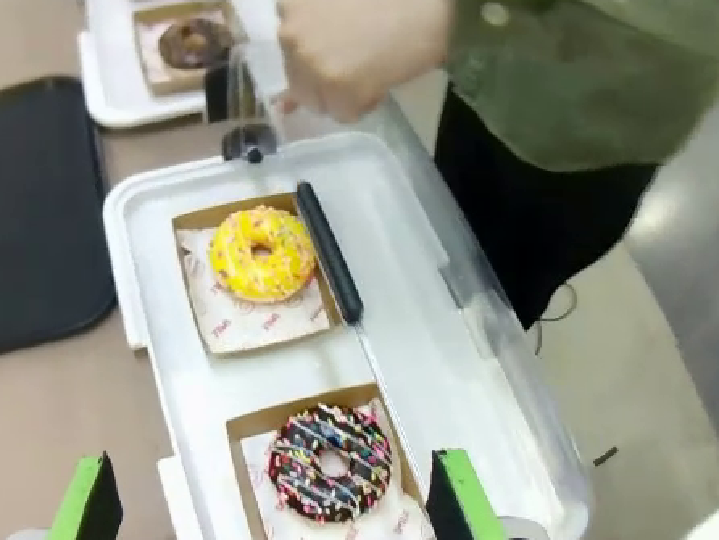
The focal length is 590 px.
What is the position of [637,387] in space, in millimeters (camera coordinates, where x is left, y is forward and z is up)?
(-745, 1422, -307)

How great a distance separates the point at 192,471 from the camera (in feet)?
1.405

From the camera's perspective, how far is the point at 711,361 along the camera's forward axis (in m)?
1.472

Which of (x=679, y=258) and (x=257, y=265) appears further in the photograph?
(x=679, y=258)

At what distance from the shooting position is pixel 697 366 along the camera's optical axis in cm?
146.0

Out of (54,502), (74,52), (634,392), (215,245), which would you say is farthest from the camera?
(634,392)

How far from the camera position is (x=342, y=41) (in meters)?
0.309

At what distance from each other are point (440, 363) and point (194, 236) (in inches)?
9.92

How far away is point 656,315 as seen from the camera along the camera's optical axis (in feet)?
5.040

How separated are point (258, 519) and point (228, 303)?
0.188 m

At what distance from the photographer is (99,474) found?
0.112m

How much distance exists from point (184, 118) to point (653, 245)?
1.508m

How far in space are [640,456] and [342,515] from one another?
1.214 metres

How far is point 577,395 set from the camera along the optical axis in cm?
139.8

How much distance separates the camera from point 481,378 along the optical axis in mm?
505

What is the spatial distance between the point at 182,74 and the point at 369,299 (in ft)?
1.076

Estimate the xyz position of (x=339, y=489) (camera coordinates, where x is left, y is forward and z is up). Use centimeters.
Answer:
(1.3, 40.6, -15.9)

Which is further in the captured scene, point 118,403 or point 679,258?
point 679,258

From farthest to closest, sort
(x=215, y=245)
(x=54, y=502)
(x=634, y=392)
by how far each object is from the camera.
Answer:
1. (x=634, y=392)
2. (x=215, y=245)
3. (x=54, y=502)

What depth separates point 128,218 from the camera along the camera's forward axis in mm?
523

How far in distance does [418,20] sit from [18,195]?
0.451 metres

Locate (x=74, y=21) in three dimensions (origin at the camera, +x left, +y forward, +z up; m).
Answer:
(0.375, 0.672, 0.337)

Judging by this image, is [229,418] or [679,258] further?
[679,258]
